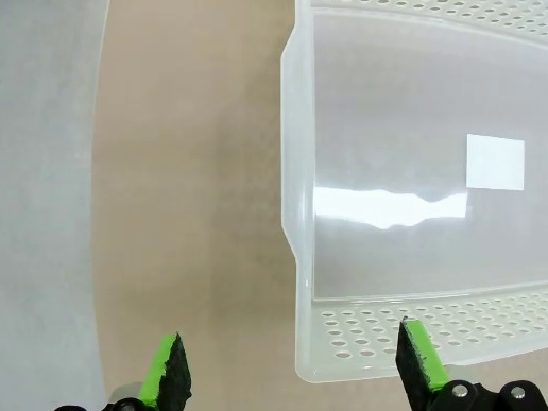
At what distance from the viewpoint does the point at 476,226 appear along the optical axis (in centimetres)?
23.2

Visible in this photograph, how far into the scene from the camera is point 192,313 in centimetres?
23.2

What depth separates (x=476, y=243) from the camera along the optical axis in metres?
0.233

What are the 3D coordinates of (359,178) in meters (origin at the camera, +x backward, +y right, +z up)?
(-0.228, 0.051, 0.016)

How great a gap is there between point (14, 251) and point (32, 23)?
0.603 meters

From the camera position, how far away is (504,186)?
0.230 metres

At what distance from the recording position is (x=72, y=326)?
0.858 metres

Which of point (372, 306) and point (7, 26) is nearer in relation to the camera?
point (372, 306)

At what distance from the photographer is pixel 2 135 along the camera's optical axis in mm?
819

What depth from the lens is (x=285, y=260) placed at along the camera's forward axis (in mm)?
230

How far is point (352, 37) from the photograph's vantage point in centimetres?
22.0

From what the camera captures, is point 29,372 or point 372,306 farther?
point 29,372

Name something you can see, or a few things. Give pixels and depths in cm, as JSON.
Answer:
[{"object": "small white label", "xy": [495, 161], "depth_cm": 22.9}, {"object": "basket", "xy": [447, 321], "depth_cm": 20.7}]

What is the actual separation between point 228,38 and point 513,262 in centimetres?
24.3

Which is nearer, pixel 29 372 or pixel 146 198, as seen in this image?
pixel 146 198

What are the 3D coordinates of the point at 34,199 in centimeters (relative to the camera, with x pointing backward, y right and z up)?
(-83.3, -59.7, 2.1)

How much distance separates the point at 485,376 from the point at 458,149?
17.2 centimetres

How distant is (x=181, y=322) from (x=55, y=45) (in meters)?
0.901
